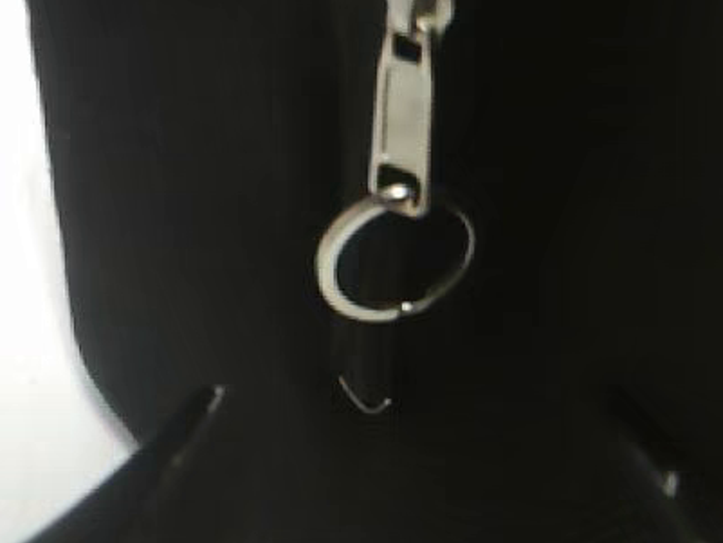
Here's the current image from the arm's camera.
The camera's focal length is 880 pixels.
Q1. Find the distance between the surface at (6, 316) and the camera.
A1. 0.240 m

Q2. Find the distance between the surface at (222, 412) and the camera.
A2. 0.108 m

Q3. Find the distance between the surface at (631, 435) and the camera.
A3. 0.102 m

